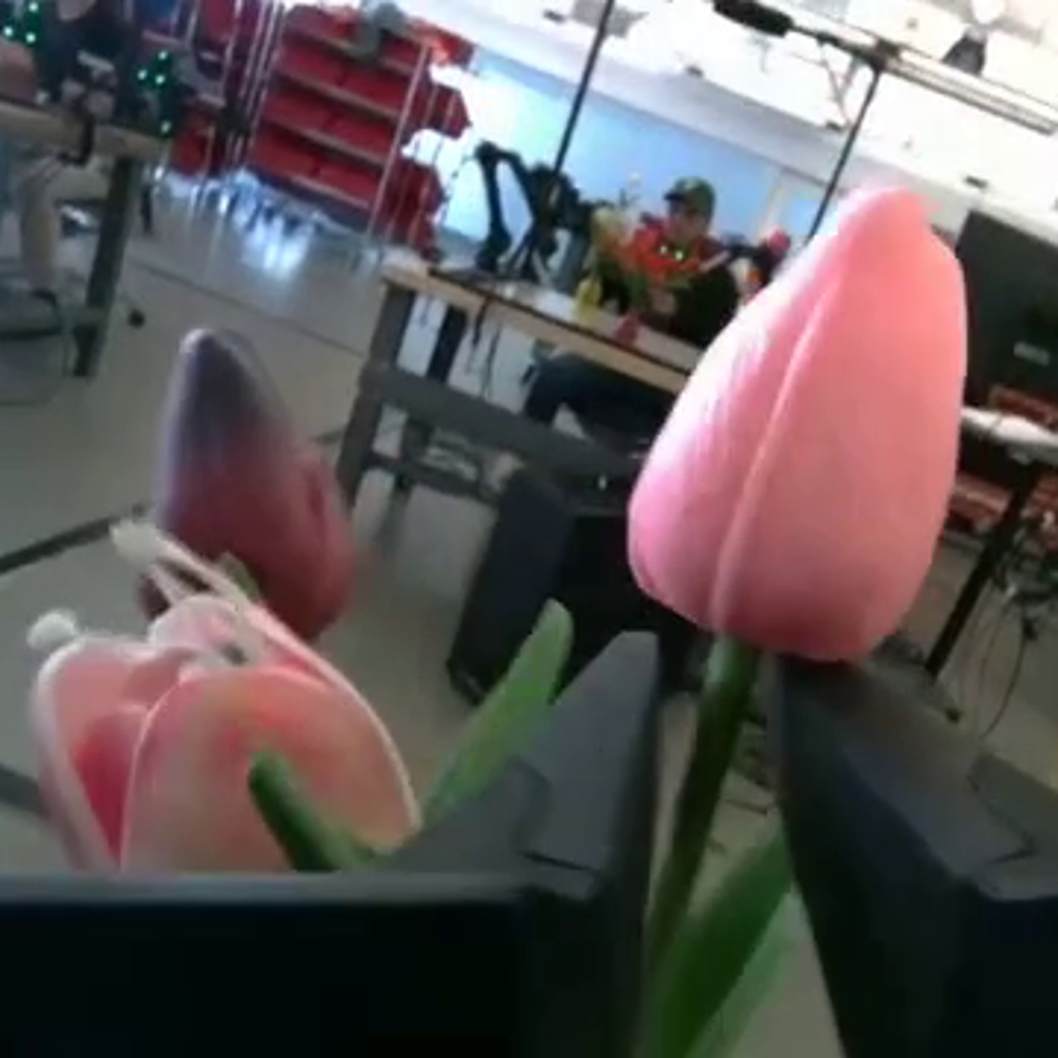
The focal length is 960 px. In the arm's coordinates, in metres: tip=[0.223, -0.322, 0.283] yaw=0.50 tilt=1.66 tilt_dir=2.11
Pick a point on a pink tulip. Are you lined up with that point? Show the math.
Pink tulip: pixel (812, 442)
Spot straight below the gripper: (736, 681)
Offset right in the image: about -0.005 m (as if seen from straight overhead; perspective puts the point's pixel right of the landing spot)
Offset up in the image: about -0.012 m (as if seen from straight overhead; perspective puts the point's pixel above the landing spot)
Image right, in the arm's axes = (cos(yaw), sin(yaw)) = (cos(0.50), sin(0.50)) = (0.878, 0.479)
Image up, in the arm's axes = (-sin(yaw), cos(yaw)) = (-0.479, 0.878)
Move = offset right * image right + offset up * image up = -0.005 * (0.878, 0.479) + (-0.012) * (-0.479, 0.878) = (0.001, -0.013) m
New position = tip + move = (0.223, -0.322) + (0.001, -0.013) = (0.224, -0.335) m
Distance to move = sqrt(0.001^2 + (-0.013)^2) = 0.013 m
Lined up (within 0.02 m)? 0.013 < 0.02, so yes
